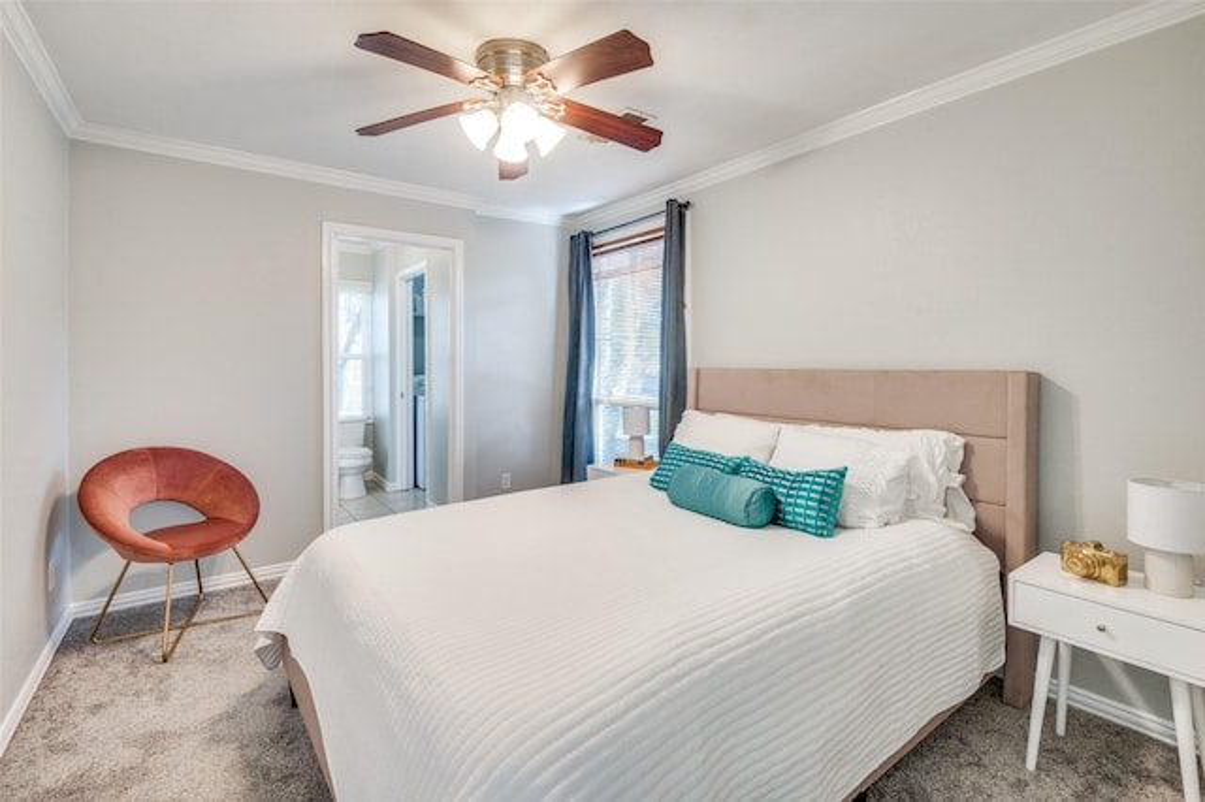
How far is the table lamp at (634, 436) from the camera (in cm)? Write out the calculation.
Opposite edges: (635, 404), (637, 461)
Actual size: about 38.5 cm
Apparent size = sqrt((637 - 635)^2 + (461 - 404)^2) = 57 px
Focal length: about 560 px
Distance = focal length * actual size / apparent size = 560 * 38.5 / 57 = 378.2 cm
